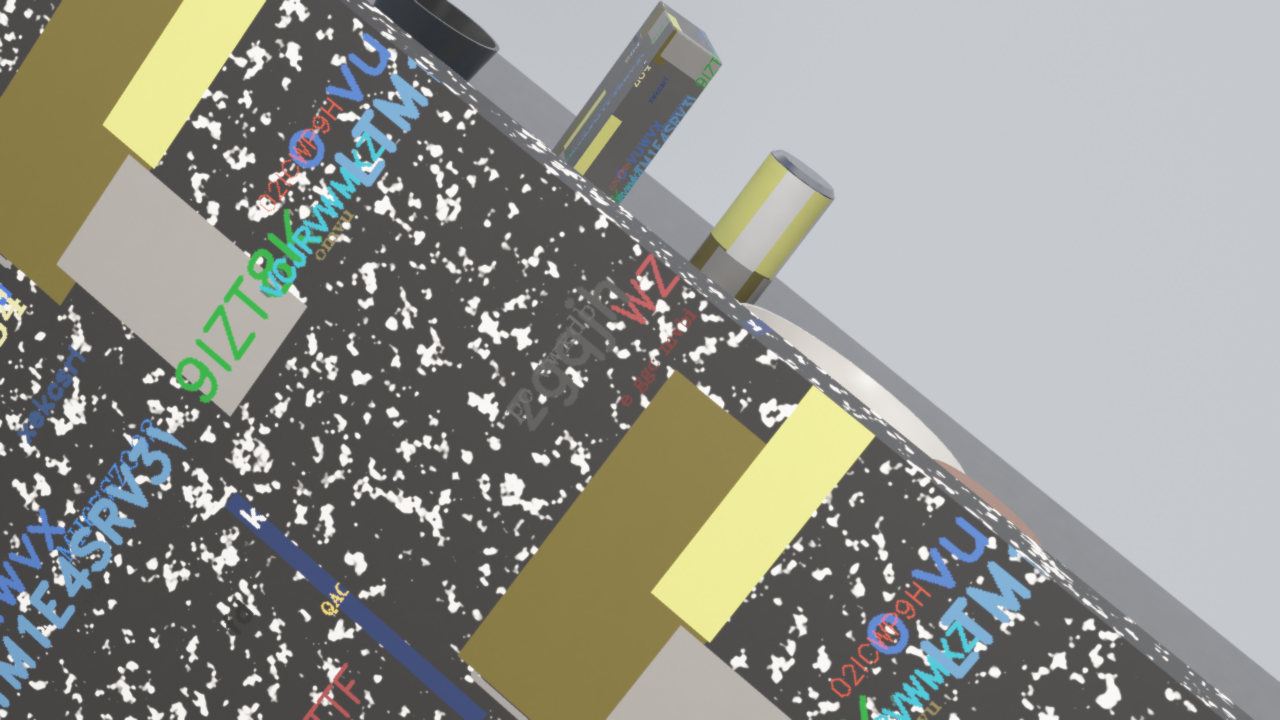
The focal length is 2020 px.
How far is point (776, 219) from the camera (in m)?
1.333
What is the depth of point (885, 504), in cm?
41.3
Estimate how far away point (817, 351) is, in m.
1.372
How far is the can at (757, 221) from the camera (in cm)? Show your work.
Physical size ≈ 5.1 cm
Edges: (733, 203), (794, 249)
Apparent size = √((794 - 733)² + (249 - 203)²) = 76 px
Depth = focal length × physical size / apparent size = 2020 × 5.1 / 76 = 135.6 cm
